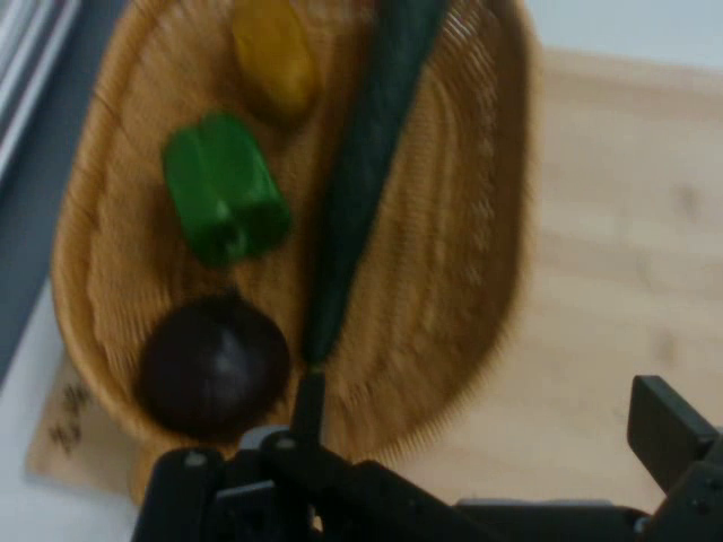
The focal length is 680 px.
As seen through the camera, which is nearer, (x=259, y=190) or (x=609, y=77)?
(x=259, y=190)

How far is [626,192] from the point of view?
44.4 centimetres

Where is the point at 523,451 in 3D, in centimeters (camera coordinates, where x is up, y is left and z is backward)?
(-10.6, -9.4, -40.2)

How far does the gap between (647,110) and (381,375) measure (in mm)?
253

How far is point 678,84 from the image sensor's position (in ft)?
1.533

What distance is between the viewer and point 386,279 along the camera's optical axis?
1.402ft

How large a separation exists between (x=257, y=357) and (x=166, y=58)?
22.0cm

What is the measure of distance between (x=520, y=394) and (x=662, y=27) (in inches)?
11.09

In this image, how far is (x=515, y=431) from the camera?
0.406 meters

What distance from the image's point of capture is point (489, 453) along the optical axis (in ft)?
1.321

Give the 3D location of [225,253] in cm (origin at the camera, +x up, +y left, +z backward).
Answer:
(1.0, 8.2, -40.9)

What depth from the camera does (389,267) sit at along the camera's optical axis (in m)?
0.430

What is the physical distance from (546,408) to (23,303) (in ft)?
1.150

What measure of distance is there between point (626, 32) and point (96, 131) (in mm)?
362

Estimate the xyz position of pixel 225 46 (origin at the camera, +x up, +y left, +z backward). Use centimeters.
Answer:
(15.0, 9.2, -46.0)

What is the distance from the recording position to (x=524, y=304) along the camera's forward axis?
1.179 ft

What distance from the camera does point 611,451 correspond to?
39.9cm

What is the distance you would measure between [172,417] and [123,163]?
0.167 metres

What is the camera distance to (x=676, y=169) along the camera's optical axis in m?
0.448
